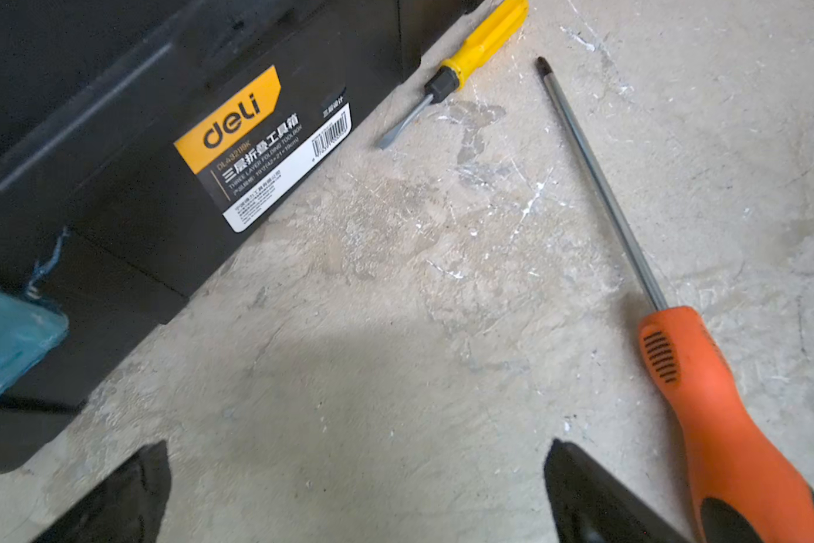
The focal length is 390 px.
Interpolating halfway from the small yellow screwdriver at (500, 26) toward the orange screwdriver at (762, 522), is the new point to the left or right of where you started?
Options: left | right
right
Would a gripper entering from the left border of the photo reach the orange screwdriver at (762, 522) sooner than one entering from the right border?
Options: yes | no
no
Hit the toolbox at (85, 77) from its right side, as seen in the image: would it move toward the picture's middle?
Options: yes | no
no
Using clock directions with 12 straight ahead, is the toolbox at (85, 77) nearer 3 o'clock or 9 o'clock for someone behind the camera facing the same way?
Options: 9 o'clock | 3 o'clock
9 o'clock
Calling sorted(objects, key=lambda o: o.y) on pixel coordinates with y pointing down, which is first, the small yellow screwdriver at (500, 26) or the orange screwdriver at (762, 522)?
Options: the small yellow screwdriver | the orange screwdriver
the small yellow screwdriver
